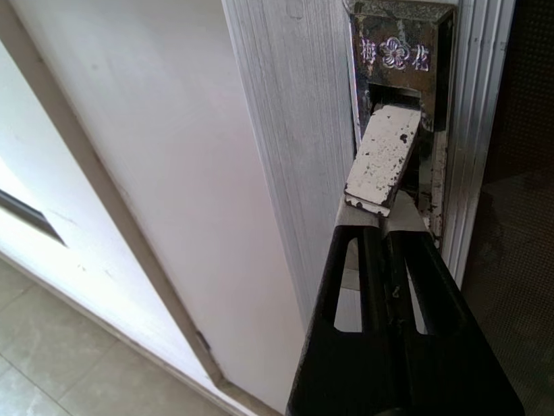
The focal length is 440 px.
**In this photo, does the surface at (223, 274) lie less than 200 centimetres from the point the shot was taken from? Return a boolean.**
true

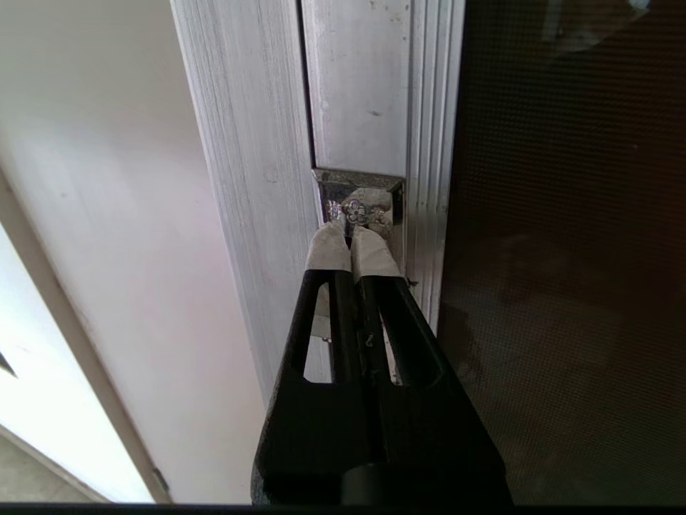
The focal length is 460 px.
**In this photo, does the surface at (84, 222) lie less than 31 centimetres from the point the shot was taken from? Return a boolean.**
false

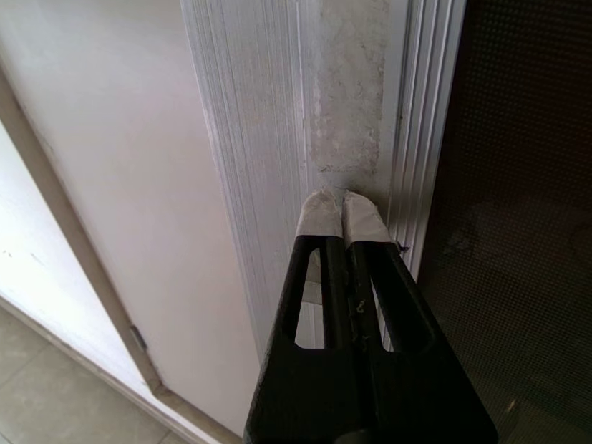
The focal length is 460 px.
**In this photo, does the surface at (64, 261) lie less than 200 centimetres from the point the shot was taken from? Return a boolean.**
true

